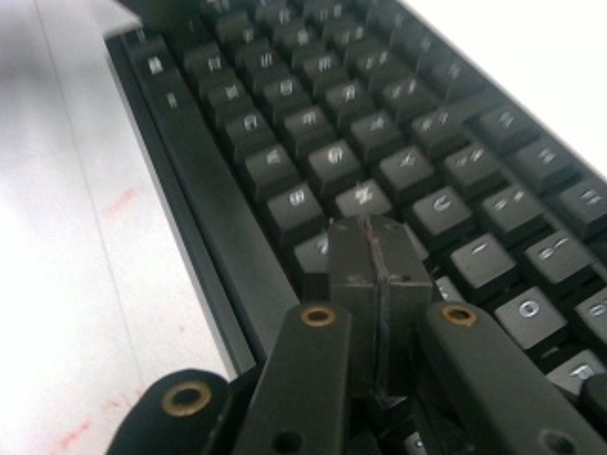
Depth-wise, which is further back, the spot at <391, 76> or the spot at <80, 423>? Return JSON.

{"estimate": "spot at <391, 76>"}

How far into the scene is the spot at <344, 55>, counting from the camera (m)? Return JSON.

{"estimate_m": 0.164}

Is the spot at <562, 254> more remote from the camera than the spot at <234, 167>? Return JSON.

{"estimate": false}

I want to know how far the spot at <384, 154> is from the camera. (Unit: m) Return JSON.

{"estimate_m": 0.138}

